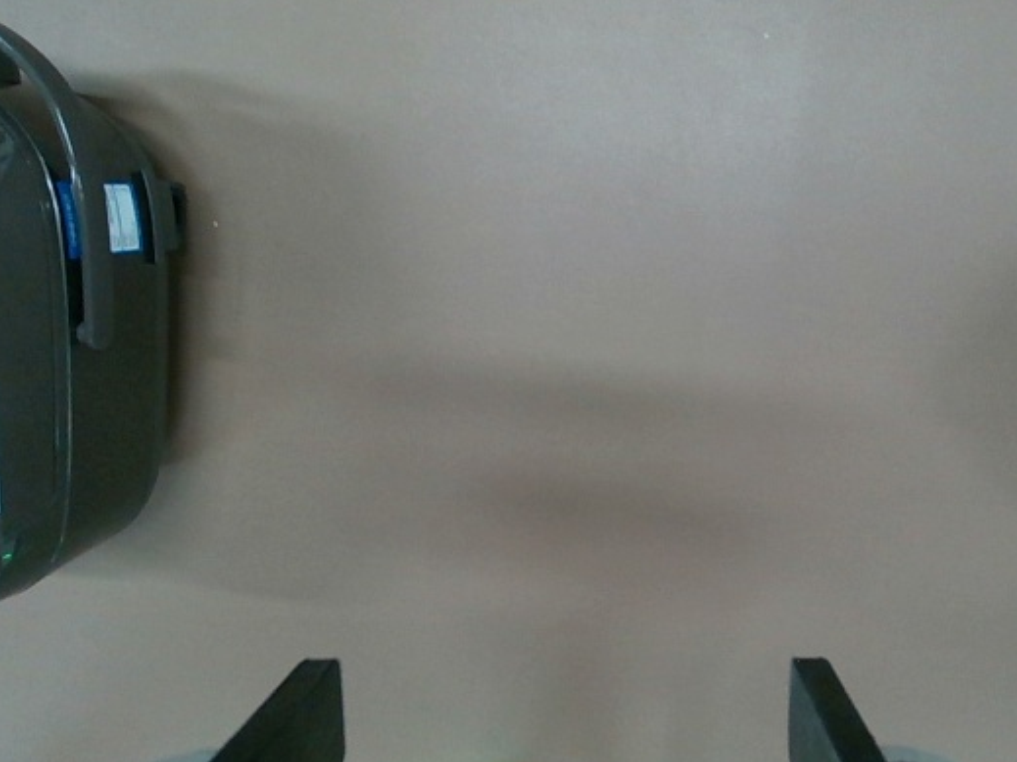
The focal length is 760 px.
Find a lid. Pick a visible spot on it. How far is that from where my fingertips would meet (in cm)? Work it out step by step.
Where the fingertips would meet: at (567, 675), depth ≈ 16.4 cm
Lid: at (24, 263), depth ≈ 44.0 cm
Ahead = object depth - fingertip depth = 44.0 - 16.4 = 27.6 cm
Right of the fingertips ≈ -33.5 cm
Down from the fingertips ≈ -13.5 cm
Total distance = √(ahead² + right² + down²) = √(27.6² + (-33.5)² + (-13.5)²) = 45.5 cm
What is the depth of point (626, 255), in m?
0.581
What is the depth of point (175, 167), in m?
0.583
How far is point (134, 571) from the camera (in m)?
0.669
